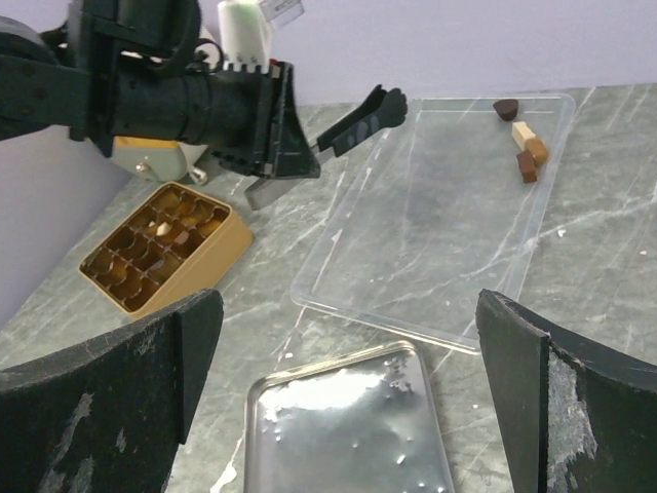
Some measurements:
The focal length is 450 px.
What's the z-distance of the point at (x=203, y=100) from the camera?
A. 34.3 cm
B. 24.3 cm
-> A
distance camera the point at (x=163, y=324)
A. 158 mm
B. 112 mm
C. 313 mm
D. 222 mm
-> B
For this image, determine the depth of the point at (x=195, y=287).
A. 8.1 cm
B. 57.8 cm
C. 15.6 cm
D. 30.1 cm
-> B
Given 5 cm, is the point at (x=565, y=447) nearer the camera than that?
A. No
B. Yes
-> A
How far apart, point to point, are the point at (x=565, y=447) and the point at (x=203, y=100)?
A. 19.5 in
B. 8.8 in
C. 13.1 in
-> C
